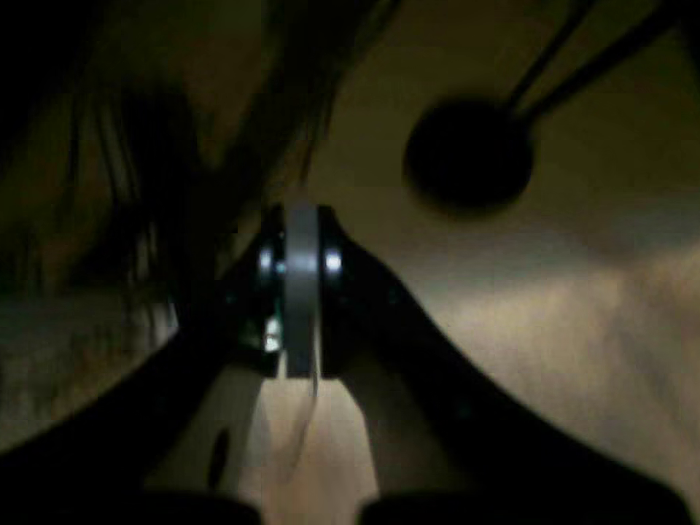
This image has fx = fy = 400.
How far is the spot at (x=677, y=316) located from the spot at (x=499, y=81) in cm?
40.4
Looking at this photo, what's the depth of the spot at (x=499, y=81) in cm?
61.2
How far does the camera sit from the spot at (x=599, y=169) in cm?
59.5
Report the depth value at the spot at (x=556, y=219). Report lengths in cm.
58.1
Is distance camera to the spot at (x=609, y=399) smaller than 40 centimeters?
No
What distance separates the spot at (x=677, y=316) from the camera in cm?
57.7
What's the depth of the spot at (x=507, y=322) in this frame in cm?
56.6
